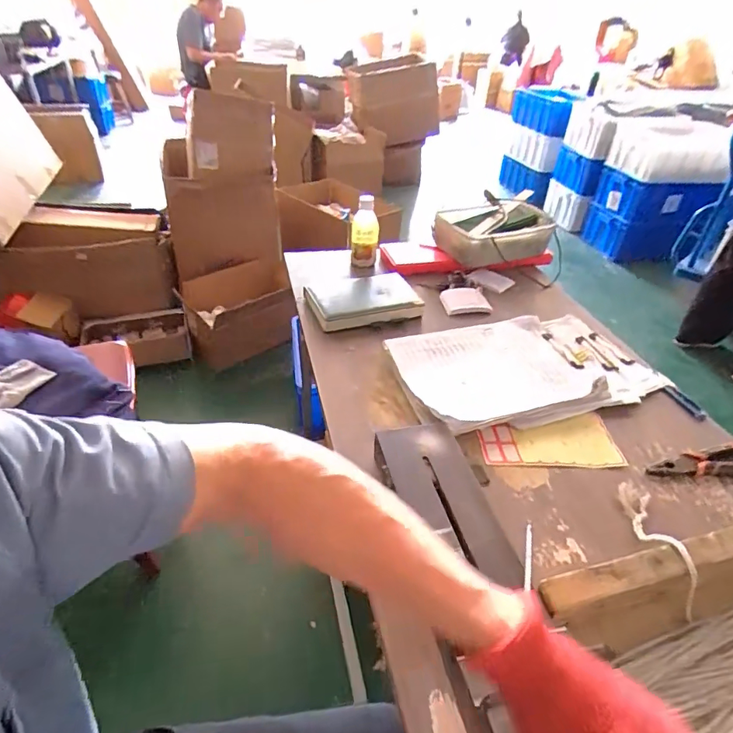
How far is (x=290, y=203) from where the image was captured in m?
2.000

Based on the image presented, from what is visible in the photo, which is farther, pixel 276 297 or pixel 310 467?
pixel 276 297

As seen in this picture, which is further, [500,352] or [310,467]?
[500,352]

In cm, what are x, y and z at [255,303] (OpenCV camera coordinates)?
(-39.8, -22.3, 165.6)

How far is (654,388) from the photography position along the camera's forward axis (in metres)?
0.752

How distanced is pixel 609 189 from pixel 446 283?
184.2cm

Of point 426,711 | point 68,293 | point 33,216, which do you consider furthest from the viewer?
point 68,293

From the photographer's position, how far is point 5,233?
1474mm

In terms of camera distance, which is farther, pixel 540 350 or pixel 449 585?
pixel 540 350

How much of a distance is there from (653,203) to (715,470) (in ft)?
6.598

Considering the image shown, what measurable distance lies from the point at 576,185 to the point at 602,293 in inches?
30.59

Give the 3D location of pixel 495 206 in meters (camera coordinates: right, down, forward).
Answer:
(0.294, -0.365, 1.060)

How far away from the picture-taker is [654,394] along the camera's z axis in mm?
744

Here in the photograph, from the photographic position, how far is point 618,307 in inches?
79.26

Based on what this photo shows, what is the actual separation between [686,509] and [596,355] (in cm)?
28.6

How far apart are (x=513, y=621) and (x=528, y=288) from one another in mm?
838

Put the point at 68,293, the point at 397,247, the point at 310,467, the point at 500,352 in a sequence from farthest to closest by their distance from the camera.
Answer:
the point at 68,293 → the point at 397,247 → the point at 500,352 → the point at 310,467

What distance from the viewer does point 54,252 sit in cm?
164.2

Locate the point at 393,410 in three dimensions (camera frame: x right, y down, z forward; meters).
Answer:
(0.041, 0.067, 0.710)

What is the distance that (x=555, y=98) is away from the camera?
8.019ft

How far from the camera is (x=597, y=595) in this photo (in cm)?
44.2

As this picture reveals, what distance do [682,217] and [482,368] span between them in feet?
6.471

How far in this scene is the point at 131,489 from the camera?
25.3 cm
